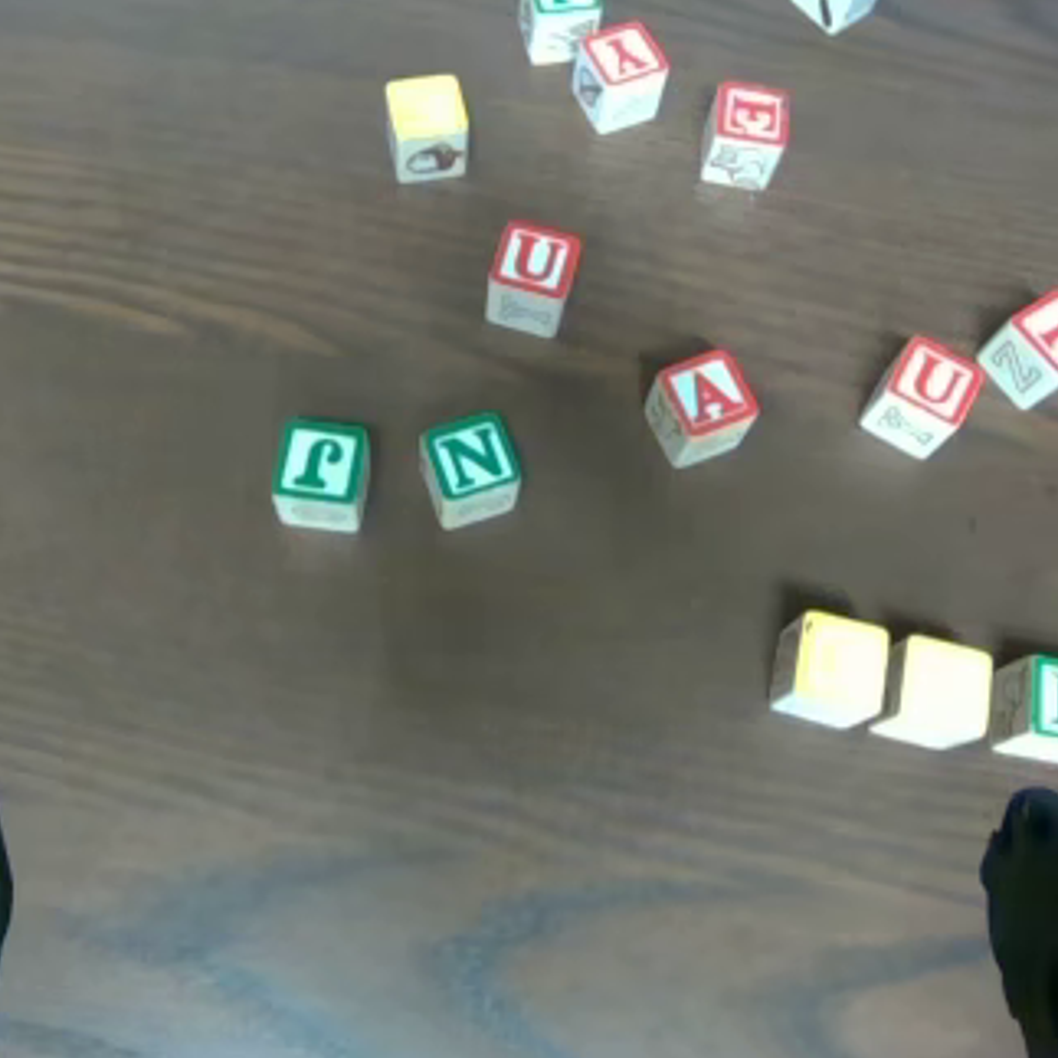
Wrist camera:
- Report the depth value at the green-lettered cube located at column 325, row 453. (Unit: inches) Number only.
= 14.8
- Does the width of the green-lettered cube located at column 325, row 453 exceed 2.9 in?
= Nope
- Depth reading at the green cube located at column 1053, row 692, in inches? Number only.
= 14.1
